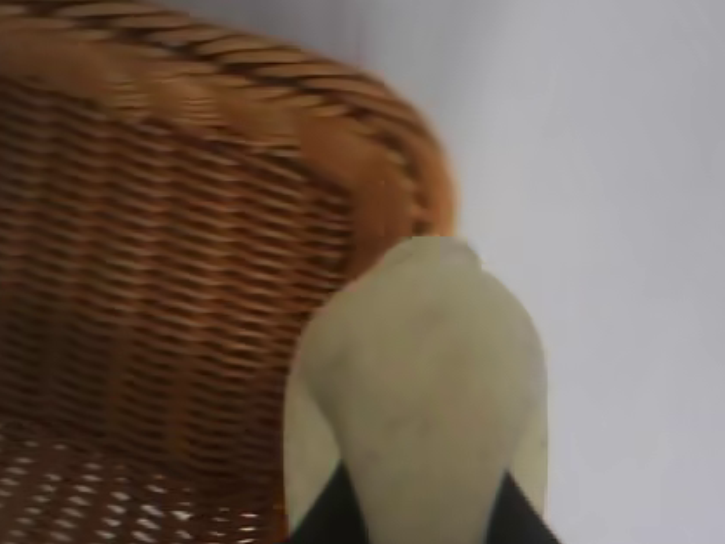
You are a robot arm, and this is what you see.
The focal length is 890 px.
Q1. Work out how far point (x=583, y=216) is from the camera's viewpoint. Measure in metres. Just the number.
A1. 0.302

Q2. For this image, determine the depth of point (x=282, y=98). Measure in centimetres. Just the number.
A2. 23.9

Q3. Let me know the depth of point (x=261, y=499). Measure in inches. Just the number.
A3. 11.6

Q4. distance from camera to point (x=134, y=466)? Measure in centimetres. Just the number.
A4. 30.3

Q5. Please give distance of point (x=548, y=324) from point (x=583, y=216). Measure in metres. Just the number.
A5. 0.039

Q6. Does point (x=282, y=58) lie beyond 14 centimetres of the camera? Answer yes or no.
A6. yes

